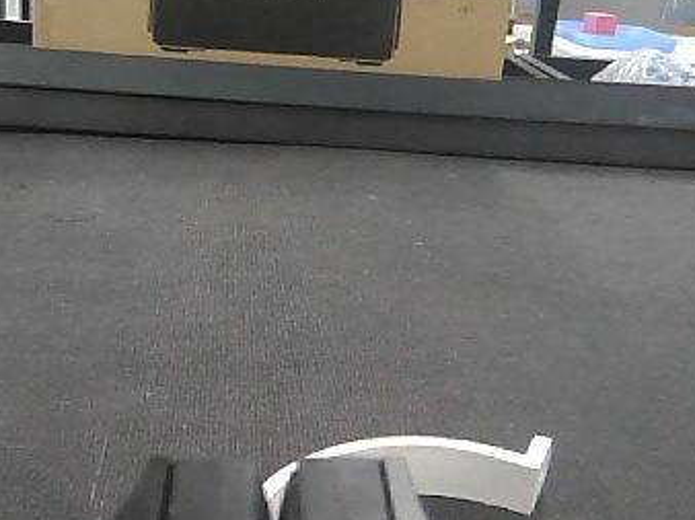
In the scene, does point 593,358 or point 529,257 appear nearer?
point 593,358

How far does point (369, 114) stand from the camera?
0.978m

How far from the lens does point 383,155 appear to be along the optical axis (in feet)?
3.199

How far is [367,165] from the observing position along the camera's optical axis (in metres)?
0.935

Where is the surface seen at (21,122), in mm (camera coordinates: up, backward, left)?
(131, -942, 310)

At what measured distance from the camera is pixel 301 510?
0.097 metres

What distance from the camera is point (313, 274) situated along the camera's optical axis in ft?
2.146

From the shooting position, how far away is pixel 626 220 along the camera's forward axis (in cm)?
84.5

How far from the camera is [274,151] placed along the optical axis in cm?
95.5

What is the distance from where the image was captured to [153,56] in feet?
3.039

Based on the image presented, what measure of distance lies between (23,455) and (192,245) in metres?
0.281

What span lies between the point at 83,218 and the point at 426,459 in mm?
389

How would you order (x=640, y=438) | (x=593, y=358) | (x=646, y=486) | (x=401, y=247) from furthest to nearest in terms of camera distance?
(x=401, y=247)
(x=593, y=358)
(x=640, y=438)
(x=646, y=486)

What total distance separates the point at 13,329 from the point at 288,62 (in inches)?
20.03

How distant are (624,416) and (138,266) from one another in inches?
12.02

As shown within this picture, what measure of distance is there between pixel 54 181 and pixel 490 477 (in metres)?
0.504

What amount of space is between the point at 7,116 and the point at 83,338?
18.83 inches

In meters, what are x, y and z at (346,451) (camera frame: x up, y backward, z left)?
(-0.079, -0.420, 0.001)

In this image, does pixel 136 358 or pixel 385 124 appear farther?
pixel 385 124

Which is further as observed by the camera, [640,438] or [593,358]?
[593,358]

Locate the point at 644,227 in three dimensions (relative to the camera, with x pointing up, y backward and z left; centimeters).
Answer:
(2.6, -83.1, -23.4)

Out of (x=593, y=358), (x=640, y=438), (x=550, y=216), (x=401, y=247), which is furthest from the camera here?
(x=550, y=216)

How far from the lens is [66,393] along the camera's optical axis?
47.5cm
